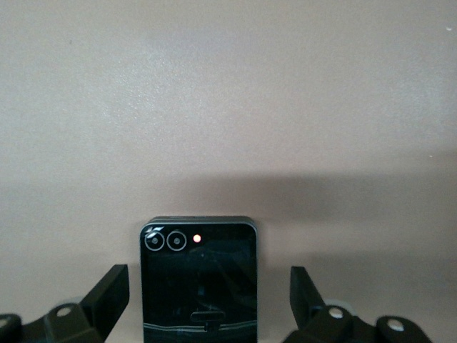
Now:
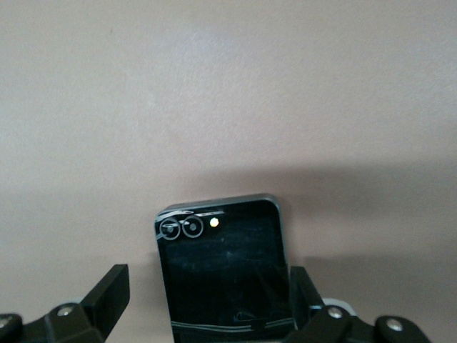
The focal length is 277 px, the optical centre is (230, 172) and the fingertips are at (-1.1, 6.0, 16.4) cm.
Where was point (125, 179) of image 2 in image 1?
[76, 184]
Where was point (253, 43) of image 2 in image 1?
[204, 68]
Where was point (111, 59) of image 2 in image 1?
[69, 69]
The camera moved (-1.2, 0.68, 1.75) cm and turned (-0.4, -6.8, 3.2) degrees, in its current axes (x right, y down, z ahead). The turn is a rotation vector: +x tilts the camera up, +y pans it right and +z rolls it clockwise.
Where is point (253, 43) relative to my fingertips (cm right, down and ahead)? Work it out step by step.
Same point in image 1: (204, 68)
Lens distortion: small
Without the rotation = (204, 68) rotated by (0.4, 6.8, -3.2) degrees = (231, 67)
Parallax in y = 67 - 43 = 24 px
Pixels from centre = 67 - 172 = -105 px
Depth = (focal length · move down - pixels from centre · move ahead) / parallax = (277 · 0.68 - (-105) · 1.75) / 24 = (188.36 - (-183.75)) / 24 = 372.11 / 24 = 15.5 cm
Right of the camera = (x - centre x) · depth / focal length = (253 - 230) · 15.5 / 277 = 1.3 cm
Down from the camera = (y - centre y) · depth / focal length = (43 - 172) · 15.5 / 277 = -7.2 cm
From the fingertips = (right, down, depth) - fingertips = (1.3, -7.2, 15.5) - (-1.1, 6.0, 16.4) = (2.4, -13.2, -0.9) cm
Between the fingers? no
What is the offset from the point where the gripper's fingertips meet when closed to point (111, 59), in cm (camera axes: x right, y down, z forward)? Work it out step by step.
Same point in image 1: (69, 69)
Lens distortion: small
Without the rotation = (69, 69) rotated by (0.4, 6.8, -3.2) degrees = (105, 81)
Parallax in y = 81 - 59 = 22 px
Pixels from centre = 81 - 172 = -91 px
Depth = (focal length · move down - pixels from centre · move ahead) / parallax = (277 · 0.68 - (-91) · 1.75) / 22 = (188.36 - (-159.25)) / 22 = 347.61 / 22 = 15.8 cm
Right of the camera = (x - centre x) · depth / focal length = (111 - 230) · 15.8 / 277 = -6.8 cm
Down from the camera = (y - centre y) · depth / focal length = (59 - 172) · 15.8 / 277 = -6.4 cm
From the fingertips = (right, down, depth) - fingertips = (-6.8, -6.4, 15.8) - (-1.1, 6.0, 16.4) = (-5.7, -12.4, -0.6) cm
Between the fingers? no
